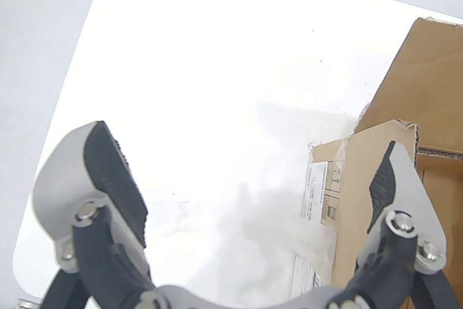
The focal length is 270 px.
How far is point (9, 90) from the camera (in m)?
1.004
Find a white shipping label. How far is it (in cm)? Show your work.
Position in the image: (317, 169)
Opposite edges: (310, 219), (318, 162)
Apparent size = √((318 - 310)² + (219 - 162)²) = 58 px
Actual size ≈ 8.3 cm
Depth = focal length · actual size / apparent size = 270 · 8.3 / 58 = 38.6 cm
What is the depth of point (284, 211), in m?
0.409
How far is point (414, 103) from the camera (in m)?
0.229
